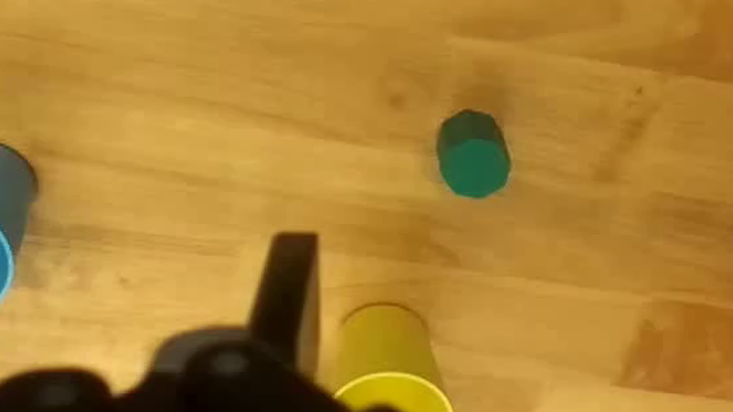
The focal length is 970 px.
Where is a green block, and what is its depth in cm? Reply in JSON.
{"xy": [473, 154], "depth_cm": 53.7}
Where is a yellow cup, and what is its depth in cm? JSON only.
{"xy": [384, 363], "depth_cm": 55.5}
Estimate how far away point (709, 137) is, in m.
0.581
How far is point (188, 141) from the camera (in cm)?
56.7
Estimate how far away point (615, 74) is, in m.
0.560
